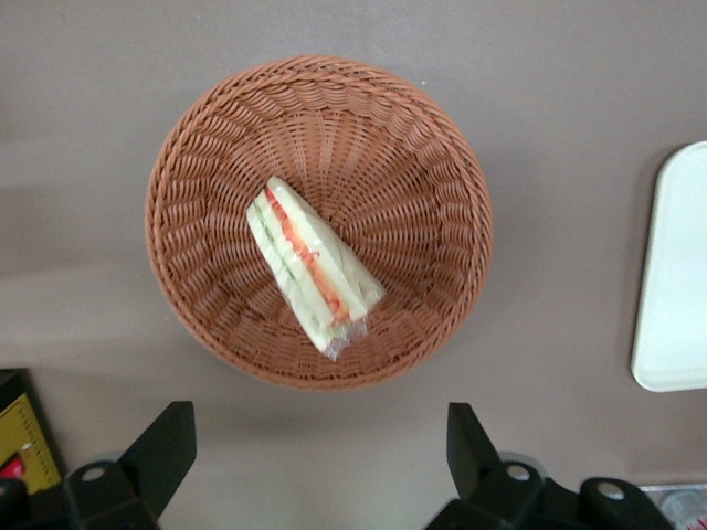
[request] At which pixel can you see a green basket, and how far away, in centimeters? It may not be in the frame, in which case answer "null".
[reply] null
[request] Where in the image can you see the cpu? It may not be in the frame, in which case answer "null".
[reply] null
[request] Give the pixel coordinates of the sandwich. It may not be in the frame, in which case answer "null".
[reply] [315, 268]
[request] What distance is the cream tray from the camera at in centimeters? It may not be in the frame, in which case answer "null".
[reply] around 42.8 cm
